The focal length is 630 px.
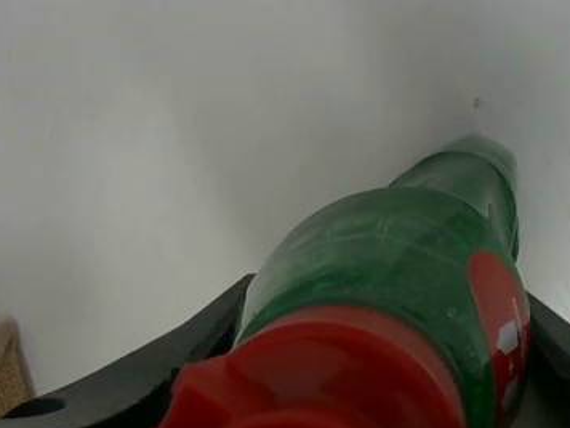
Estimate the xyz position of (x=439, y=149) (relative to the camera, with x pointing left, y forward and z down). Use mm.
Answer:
(-62, 246, -26)

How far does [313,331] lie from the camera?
7.2 centimetres

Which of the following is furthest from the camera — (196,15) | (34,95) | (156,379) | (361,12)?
(34,95)

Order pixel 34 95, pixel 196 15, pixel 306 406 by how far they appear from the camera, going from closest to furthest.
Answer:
pixel 306 406 < pixel 196 15 < pixel 34 95

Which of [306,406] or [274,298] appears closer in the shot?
[306,406]

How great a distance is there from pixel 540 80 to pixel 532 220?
2.17 inches

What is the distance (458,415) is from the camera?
7.2 centimetres

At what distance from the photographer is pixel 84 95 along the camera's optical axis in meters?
0.296

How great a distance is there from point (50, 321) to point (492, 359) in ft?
0.833

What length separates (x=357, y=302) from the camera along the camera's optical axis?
82 mm

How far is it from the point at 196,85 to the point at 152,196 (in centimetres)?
5.2

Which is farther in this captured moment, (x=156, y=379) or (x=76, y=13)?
(x=76, y=13)

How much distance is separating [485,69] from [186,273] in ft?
0.501

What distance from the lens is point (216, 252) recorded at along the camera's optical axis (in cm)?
27.7

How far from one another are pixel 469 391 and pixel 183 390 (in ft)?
0.124

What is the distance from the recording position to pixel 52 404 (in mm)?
82

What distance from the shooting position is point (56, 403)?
0.271ft

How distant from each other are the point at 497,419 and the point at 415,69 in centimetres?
18.3

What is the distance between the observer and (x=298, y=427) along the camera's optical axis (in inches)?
2.49

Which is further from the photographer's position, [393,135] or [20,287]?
[20,287]

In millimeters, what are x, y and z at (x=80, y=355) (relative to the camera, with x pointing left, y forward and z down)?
(90, 298, 63)

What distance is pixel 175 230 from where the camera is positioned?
283mm

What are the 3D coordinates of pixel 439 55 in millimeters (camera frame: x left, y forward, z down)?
(-62, 246, -64)
